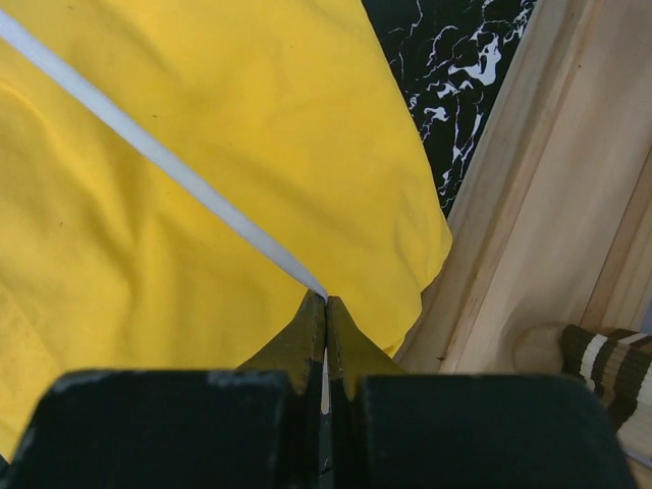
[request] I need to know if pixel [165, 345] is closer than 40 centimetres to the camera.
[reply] yes
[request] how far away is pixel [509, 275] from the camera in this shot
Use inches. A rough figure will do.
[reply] It's roughly 14 inches from the lens.
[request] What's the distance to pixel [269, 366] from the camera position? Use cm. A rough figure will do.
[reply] 8 centimetres from the camera.
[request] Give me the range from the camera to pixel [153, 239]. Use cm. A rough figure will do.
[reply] Approximately 21 centimetres.
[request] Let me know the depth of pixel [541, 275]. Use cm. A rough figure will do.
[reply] Pixel [541, 275] sits about 38 centimetres away.
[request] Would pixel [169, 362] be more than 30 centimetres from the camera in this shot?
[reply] no
